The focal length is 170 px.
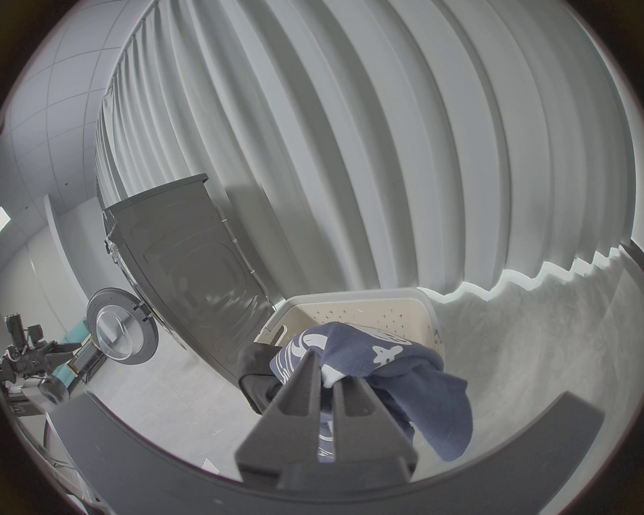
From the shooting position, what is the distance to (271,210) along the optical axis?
0.73 metres

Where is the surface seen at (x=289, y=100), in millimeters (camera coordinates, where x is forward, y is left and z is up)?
(455, 110, 526)

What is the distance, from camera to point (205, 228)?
1.874ft

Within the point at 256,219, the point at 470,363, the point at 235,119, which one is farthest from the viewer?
the point at 256,219

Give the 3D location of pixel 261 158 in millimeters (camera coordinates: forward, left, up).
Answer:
(625, 246, 399)

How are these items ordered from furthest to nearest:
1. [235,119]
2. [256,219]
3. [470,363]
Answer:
[256,219]
[235,119]
[470,363]

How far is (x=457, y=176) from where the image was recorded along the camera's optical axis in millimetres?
466

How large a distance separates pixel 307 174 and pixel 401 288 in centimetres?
54.4

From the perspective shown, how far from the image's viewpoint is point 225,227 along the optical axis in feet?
2.14

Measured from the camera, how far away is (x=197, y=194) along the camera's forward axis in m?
0.55

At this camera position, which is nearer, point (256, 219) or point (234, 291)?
point (234, 291)

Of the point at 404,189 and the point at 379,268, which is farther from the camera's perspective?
the point at 379,268

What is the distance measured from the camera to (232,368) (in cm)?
55.8

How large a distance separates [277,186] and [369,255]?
492 millimetres

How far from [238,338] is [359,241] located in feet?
2.07

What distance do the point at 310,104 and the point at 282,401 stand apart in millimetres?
726

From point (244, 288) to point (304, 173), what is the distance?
535 mm

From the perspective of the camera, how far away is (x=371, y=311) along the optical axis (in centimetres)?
41.2

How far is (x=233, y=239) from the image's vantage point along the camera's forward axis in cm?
68.3

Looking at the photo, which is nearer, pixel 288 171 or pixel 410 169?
pixel 410 169

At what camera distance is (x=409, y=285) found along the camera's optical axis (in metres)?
0.72

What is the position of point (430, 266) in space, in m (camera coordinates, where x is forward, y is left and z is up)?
(0.653, -0.446, -0.036)

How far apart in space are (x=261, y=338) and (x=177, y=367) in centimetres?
110.5
